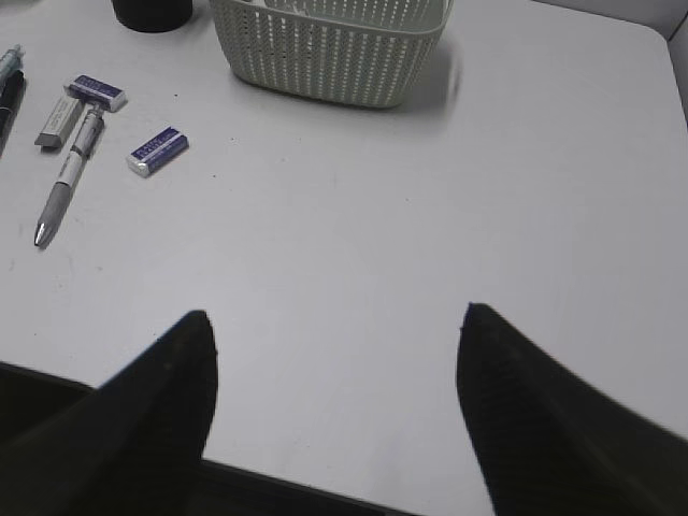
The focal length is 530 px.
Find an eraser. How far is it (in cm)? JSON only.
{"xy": [157, 151], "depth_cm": 42.8}
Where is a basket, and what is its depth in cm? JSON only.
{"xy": [328, 44], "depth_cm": 43.5}
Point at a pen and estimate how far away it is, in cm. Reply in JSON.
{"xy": [70, 183], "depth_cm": 40.8}
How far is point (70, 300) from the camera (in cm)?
36.0
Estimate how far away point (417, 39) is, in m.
0.427
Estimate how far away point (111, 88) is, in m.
0.463
